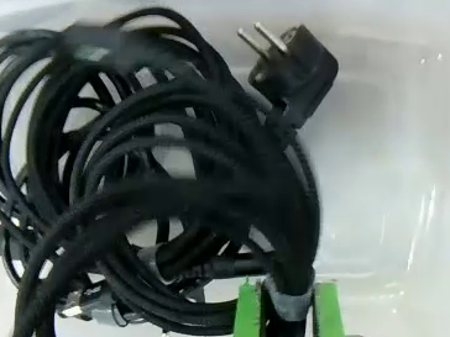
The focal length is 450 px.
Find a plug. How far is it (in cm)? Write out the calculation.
Location: (294, 73)
Opposite edges: (257, 89), (314, 36)
Size in pixels = √((314 − 257)² + (89 − 36)²) = 78 px
Actual size ≈ 3.4 cm
Distance = focal length × actual size ÷ size in pixels = 450 × 3.4 ÷ 78 = 19.6 cm
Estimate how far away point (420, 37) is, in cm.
21.2
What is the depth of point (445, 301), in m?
0.278
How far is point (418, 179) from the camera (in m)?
0.247
